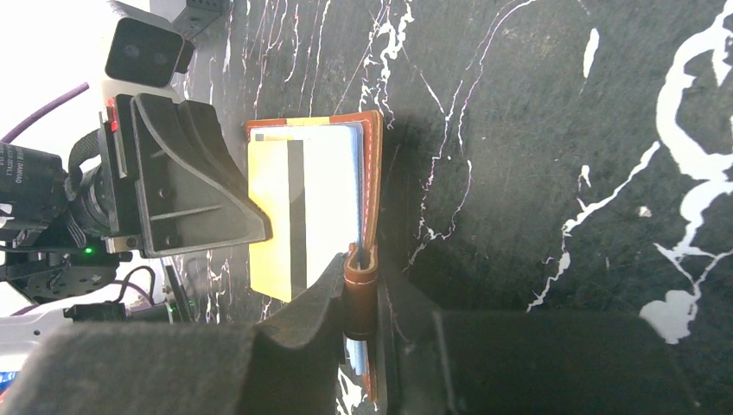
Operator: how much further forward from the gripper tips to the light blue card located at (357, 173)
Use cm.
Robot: 2.1 cm
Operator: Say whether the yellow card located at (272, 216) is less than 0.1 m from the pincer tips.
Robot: yes
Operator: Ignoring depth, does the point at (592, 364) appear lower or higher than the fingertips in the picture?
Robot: lower
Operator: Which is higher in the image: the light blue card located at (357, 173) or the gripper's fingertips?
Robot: the light blue card located at (357, 173)
